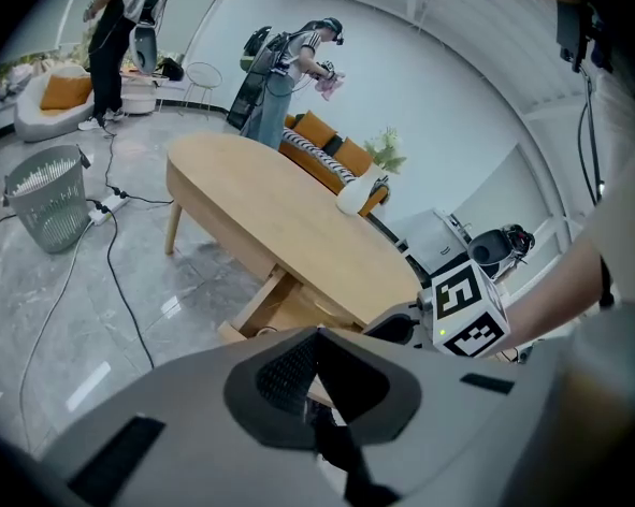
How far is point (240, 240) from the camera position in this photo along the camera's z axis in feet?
1.014

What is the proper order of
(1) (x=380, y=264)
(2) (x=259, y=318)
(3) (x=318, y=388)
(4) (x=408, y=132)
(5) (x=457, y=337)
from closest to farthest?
(5) (x=457, y=337), (3) (x=318, y=388), (2) (x=259, y=318), (1) (x=380, y=264), (4) (x=408, y=132)

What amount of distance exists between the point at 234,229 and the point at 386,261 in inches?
18.75

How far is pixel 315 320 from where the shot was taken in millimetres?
362

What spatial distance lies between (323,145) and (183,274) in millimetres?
2155

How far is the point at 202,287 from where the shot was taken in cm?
55.5

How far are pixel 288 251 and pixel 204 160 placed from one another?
32.1 cm

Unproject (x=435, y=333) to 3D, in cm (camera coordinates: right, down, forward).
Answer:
(11.6, 7.9, 13.1)

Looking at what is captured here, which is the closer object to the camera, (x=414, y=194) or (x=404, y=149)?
(x=404, y=149)

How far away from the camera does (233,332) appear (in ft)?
0.631

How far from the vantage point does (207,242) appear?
680 mm

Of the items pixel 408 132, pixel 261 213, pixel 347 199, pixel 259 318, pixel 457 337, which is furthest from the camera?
pixel 408 132

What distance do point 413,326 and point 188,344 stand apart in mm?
633

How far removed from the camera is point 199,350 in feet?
1.388

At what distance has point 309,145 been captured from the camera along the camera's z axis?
1650 mm

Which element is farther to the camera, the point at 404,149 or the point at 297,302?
the point at 404,149

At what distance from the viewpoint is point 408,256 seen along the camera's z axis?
85.68 inches

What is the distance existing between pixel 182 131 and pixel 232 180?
181.0 centimetres

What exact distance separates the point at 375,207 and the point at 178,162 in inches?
94.49

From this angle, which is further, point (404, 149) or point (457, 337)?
point (404, 149)

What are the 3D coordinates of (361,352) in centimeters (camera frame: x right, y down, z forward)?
(2.2, 5.0, 7.4)

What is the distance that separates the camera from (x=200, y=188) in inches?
10.36

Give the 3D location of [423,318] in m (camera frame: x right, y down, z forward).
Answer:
(0.134, 0.083, 0.177)
